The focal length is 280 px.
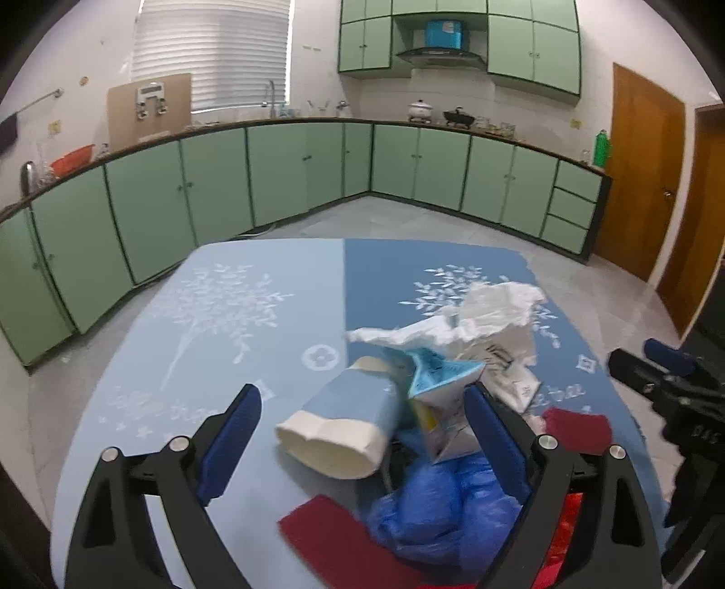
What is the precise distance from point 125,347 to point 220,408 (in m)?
0.167

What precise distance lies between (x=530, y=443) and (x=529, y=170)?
2.267m

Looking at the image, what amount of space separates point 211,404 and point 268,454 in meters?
0.069

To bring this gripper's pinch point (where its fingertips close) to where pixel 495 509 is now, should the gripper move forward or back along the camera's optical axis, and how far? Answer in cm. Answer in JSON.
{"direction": "back", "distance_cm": 3.1}

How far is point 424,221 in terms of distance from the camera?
6.710ft

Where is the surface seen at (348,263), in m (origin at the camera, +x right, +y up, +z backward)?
(-0.021, 0.063, -0.390)

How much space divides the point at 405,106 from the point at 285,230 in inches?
76.60

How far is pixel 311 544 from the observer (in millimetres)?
113

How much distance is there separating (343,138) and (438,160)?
81.5cm

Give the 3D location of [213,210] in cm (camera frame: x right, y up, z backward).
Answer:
(-87.3, 57.4, -138.3)

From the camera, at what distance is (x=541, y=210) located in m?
1.742

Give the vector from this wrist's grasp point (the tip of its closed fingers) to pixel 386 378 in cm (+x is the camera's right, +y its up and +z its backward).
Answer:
(1.5, -1.0, -3.9)

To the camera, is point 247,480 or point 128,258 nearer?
point 247,480

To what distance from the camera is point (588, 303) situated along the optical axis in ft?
4.152

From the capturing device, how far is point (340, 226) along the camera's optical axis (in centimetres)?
189.1

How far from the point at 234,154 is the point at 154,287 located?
34.97 inches

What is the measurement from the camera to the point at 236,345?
0.254m

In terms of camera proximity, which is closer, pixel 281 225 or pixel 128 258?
pixel 128 258

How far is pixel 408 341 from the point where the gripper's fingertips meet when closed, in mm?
48

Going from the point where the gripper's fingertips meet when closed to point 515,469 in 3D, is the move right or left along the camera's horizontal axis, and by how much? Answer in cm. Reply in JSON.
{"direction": "right", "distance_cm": 4.4}

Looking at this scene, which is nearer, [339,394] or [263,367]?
[339,394]

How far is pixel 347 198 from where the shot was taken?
2378 mm

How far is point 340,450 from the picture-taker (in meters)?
0.126

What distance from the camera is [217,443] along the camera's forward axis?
0.069 m

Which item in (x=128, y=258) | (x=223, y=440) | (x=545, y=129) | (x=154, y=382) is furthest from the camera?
(x=545, y=129)

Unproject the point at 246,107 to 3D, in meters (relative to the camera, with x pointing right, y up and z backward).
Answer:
(-0.860, 1.484, -1.523)

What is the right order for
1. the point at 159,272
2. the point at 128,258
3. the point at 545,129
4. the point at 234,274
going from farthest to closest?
the point at 545,129 > the point at 159,272 > the point at 128,258 > the point at 234,274
